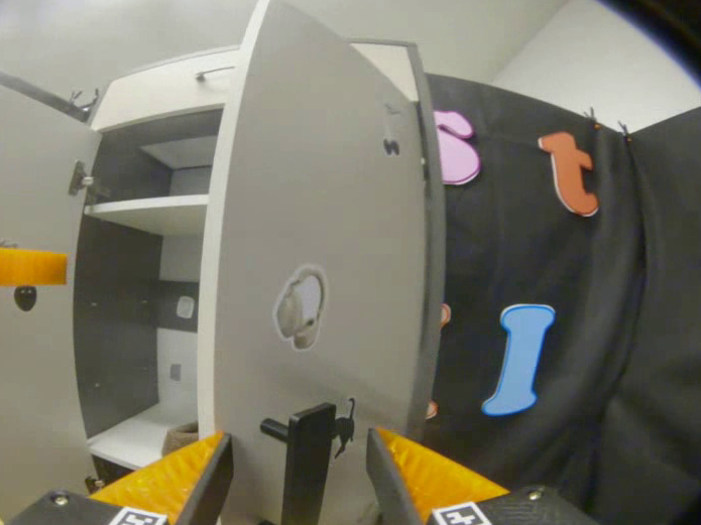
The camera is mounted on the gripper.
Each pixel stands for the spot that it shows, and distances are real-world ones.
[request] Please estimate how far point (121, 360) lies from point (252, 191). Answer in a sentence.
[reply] The straight-line distance between point (121, 360) and point (252, 191) is 21.7 in.
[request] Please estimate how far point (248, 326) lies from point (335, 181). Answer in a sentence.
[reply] The straight-line distance between point (248, 326) and point (335, 181) is 4.7 in.
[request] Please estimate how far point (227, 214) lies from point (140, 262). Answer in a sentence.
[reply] The straight-line distance between point (227, 214) and point (140, 262) is 21.5 in.
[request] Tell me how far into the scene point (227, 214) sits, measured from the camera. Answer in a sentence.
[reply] Point (227, 214) is at a depth of 5.2 in.
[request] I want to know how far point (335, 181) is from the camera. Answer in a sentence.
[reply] Point (335, 181) has a depth from the camera of 8.0 in.
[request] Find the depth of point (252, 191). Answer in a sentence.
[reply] The distance between the lens and point (252, 191) is 5.7 in.
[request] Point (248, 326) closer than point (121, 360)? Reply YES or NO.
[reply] YES
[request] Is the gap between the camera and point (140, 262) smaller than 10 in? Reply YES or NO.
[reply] NO
